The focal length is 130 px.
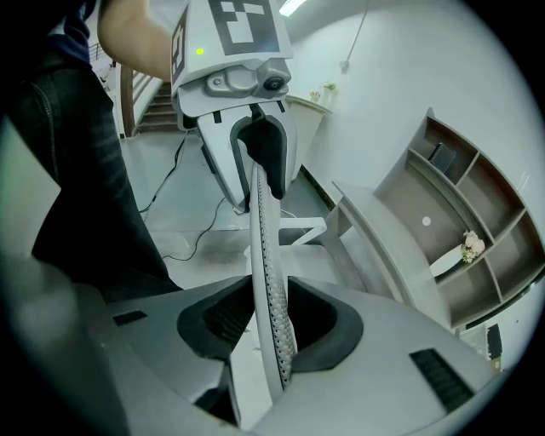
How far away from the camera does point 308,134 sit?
98.1 centimetres

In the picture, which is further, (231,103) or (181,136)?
(181,136)

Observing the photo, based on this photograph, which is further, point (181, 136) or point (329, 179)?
point (181, 136)

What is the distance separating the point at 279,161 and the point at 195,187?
95.9cm

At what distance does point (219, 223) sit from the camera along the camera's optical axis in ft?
2.42

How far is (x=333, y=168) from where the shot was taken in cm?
109.2

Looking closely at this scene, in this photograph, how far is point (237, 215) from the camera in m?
0.81

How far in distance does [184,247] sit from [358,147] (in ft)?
4.79

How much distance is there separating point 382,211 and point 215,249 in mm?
1022

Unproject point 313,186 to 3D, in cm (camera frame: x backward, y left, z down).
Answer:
(-133.5, -44.5, -31.0)

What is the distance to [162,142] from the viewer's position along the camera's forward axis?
1.24 m

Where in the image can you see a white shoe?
(266, 255)

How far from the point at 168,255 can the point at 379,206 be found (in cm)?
134.4

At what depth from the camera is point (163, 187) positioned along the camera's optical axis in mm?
812

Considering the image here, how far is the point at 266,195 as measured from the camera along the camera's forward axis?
0.426ft

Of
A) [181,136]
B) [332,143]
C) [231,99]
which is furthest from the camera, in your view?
[181,136]

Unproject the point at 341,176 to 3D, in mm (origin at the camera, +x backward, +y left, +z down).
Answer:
(-1021, -598, -340)

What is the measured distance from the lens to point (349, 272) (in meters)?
0.73
